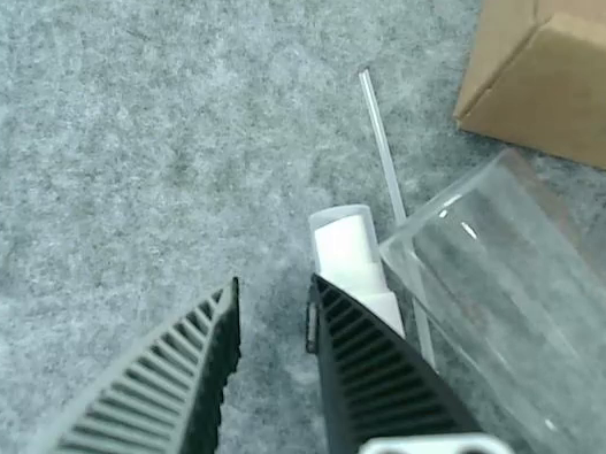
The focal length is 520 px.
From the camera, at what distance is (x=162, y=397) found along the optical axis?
0.089 m

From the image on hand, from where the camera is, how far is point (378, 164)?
15.1cm

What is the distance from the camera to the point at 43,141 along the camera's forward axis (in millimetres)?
152

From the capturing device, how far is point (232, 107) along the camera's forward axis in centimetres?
15.5

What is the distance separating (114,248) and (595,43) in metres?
0.126

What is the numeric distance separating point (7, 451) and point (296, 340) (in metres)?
0.080

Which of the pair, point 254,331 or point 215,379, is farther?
point 254,331

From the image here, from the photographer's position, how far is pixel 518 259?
0.143m

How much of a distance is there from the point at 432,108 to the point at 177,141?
76 mm

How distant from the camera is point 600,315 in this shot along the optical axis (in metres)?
0.140

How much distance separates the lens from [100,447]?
0.261ft

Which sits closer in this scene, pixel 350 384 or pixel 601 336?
pixel 350 384

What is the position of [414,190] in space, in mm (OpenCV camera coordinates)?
(32, -10, 149)

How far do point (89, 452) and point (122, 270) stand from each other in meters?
0.071

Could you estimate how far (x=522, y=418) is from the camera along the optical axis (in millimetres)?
134

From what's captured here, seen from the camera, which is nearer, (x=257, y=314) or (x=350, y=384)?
(x=350, y=384)

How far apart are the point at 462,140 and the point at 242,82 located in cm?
6.8

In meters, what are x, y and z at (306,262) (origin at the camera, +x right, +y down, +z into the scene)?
(0.001, 0.010, 0.144)

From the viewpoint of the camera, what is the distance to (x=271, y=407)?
13.5 cm

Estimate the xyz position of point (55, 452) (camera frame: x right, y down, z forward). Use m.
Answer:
(-0.038, 0.035, 0.078)

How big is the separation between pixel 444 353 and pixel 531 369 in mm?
23
